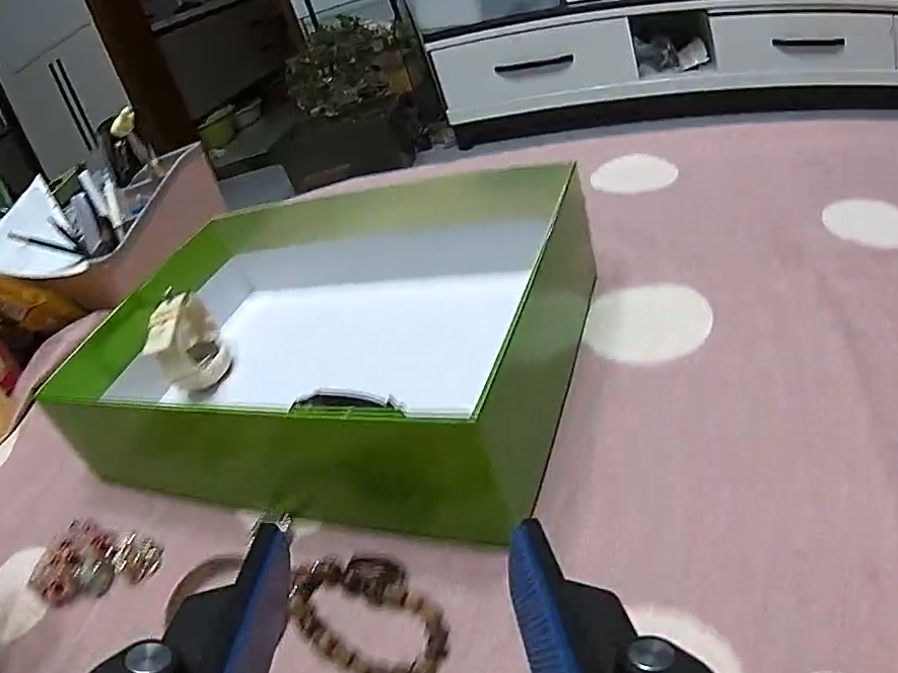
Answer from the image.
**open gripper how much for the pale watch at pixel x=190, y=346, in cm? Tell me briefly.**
I'd put it at 6.4 centimeters.

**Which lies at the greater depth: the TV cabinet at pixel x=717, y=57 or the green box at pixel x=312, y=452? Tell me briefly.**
The TV cabinet, by depth.

